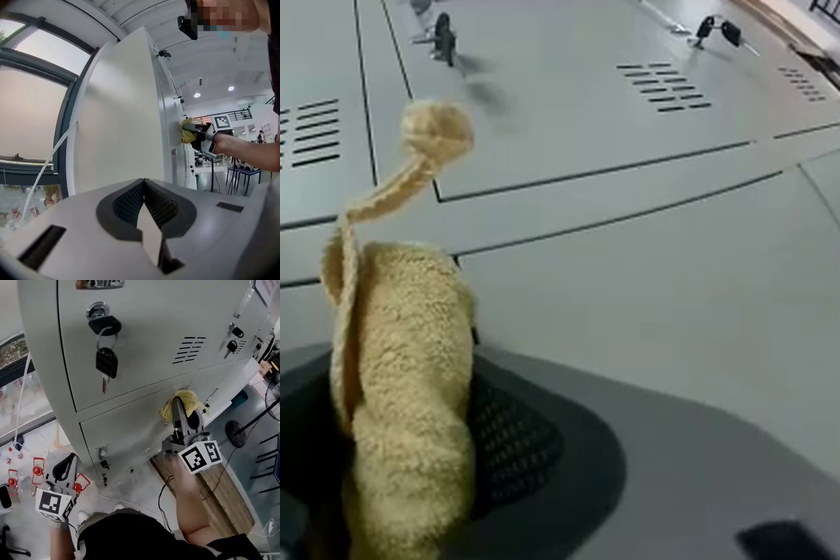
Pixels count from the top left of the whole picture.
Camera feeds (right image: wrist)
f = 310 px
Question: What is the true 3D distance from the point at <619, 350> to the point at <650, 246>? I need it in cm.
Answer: It's about 5.6 centimeters.

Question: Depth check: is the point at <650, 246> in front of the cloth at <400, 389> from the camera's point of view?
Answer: Nope

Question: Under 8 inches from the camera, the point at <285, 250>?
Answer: Yep

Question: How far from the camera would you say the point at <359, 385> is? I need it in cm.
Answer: Maybe 8.4 centimeters.

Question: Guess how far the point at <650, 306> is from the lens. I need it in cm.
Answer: Approximately 15.8 centimeters.

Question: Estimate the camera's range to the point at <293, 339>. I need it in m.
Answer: 0.096 meters from the camera.

